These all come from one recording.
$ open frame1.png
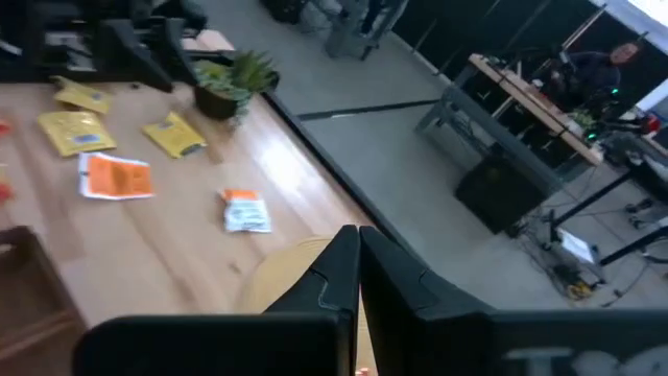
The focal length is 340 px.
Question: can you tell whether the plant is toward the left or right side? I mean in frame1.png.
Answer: left

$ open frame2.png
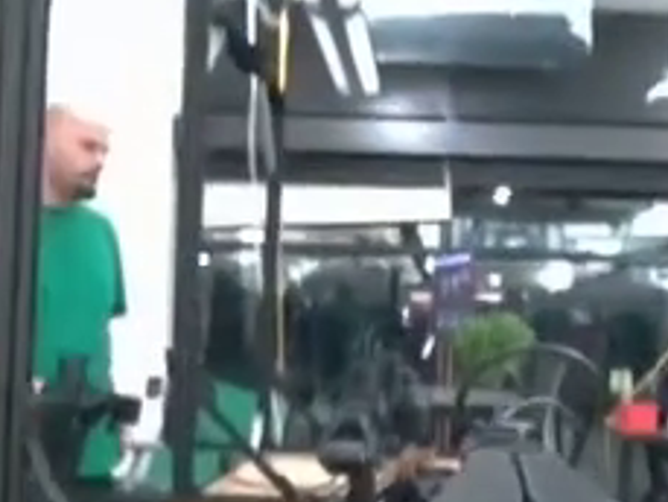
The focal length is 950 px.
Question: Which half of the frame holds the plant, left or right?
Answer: right

